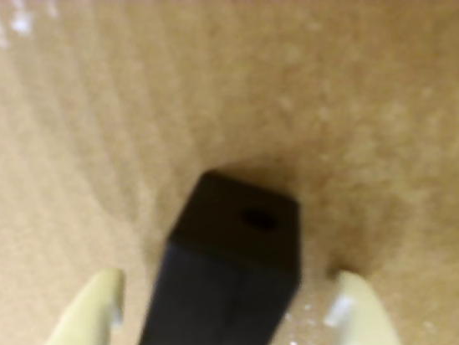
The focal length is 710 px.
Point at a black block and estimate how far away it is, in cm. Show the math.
Location: (227, 284)
Edges: (156, 283), (280, 318)
Size in the image = √((280 − 156)² + (318 − 283)²) = 129 px
Actual size ≈ 1.5 cm
Depth = focal length × actual size ÷ size in the image = 710 × 1.5 ÷ 129 = 8.3 cm
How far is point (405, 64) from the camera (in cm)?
8.7
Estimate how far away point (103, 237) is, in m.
0.104
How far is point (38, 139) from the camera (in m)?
0.098
